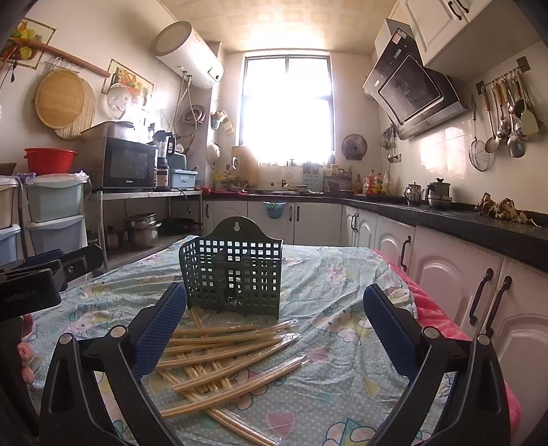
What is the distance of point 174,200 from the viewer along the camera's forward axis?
193.6cm

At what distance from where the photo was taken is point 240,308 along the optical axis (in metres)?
0.355

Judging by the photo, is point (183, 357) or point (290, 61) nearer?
point (183, 357)

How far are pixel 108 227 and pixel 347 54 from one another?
312.5 cm

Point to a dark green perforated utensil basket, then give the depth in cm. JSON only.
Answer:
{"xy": [232, 273], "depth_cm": 34.6}

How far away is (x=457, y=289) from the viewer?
358 millimetres

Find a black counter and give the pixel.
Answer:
[455, 212]

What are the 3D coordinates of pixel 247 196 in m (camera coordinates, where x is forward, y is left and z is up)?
(1.868, 0.225, 0.230)

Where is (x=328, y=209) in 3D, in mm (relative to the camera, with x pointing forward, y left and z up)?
(1810, -458, 115)

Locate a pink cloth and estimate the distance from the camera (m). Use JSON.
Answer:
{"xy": [437, 315], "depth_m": 0.295}

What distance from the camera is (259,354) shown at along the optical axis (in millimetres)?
248

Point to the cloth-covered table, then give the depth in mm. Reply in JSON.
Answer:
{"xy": [330, 276], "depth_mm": 519}

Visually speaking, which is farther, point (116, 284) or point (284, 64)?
point (284, 64)

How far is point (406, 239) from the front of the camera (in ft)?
2.172

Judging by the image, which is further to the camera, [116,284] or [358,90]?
[358,90]

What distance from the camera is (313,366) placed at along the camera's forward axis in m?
0.226

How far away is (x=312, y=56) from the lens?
2210mm

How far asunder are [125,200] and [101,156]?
0.642 m

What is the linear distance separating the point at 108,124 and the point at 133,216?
2.093 feet

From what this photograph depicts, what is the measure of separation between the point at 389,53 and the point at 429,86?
13.10 inches

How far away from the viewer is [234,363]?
0.754 ft
